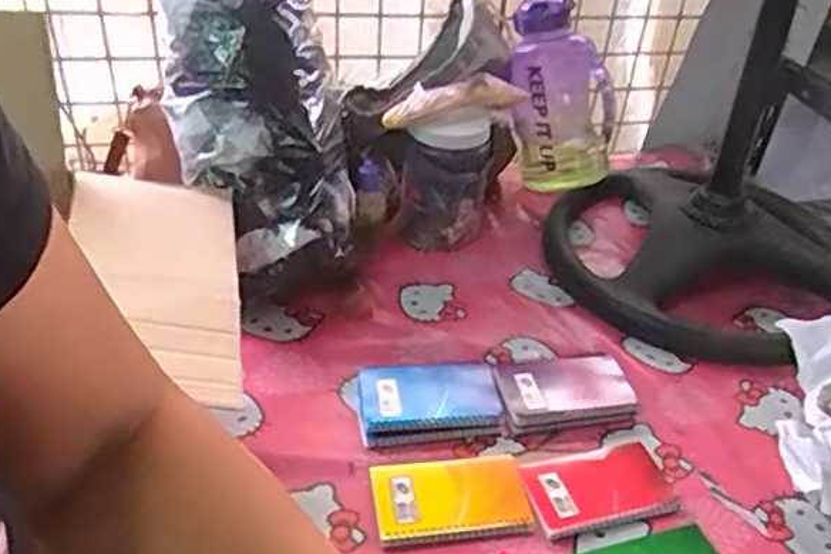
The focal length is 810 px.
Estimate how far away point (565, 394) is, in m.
0.81
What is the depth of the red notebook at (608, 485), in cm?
73.5
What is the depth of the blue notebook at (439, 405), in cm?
79.2
